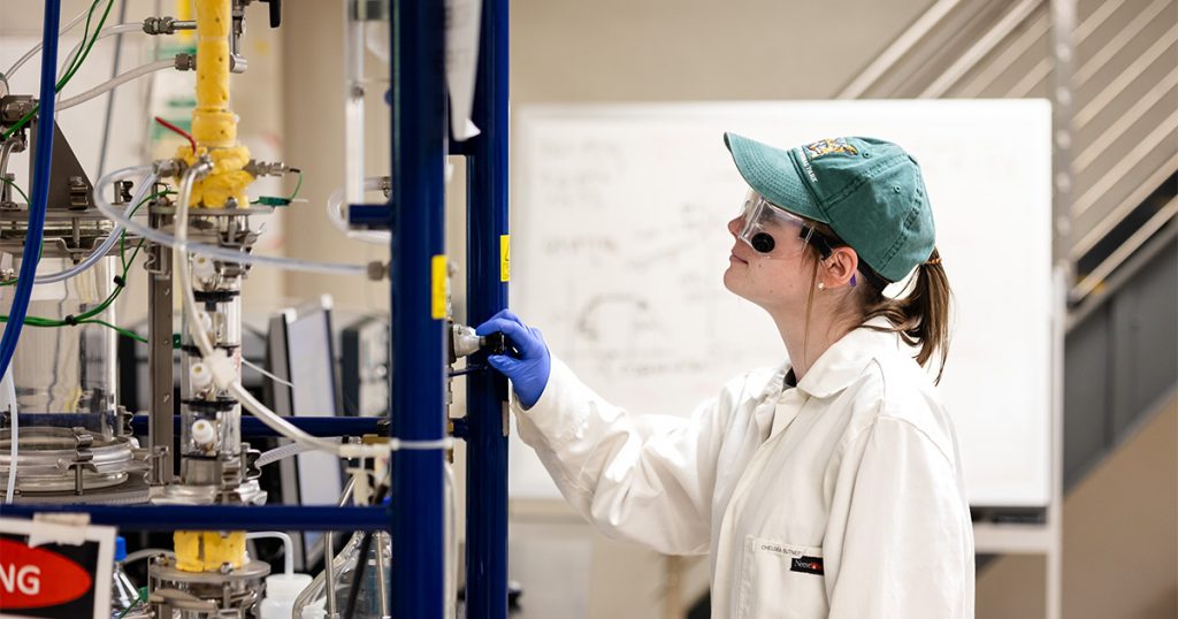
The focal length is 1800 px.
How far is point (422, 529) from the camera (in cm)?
172.5
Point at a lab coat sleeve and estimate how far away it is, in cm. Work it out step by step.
Location: (628, 464)
Edge pixels: (515, 405), (708, 513)
Apparent span = √((708 - 515)² + (513 - 405)²) = 221 px
Real span ≈ 28.8 cm
Distance = focal length · real span / apparent span = 1800 · 28.8 / 221 = 234.6 cm
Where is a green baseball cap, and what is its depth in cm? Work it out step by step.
Location: (847, 195)
Edge pixels: (725, 136), (934, 235)
Apparent span = √((934 - 725)² + (235 - 136)²) = 231 px
Real span ≈ 27.9 cm
Distance = focal length · real span / apparent span = 1800 · 27.9 / 231 = 217.4 cm
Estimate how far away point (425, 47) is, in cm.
170.0
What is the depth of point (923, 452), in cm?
205.2
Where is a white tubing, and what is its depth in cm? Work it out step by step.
Location: (212, 352)
Edge pixels: (99, 181), (342, 457)
Apparent span = √((342 - 99)² + (457 - 181)²) = 368 px
Real span ≈ 35.2 cm
Distance = focal length · real span / apparent span = 1800 · 35.2 / 368 = 172.2 cm
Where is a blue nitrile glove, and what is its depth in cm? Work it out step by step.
Location: (528, 359)
Edge pixels: (499, 312), (538, 398)
Apparent span = √((538 - 499)² + (398 - 312)²) = 94 px
Real span ≈ 11.2 cm
Distance = focal length · real span / apparent span = 1800 · 11.2 / 94 = 214.5 cm
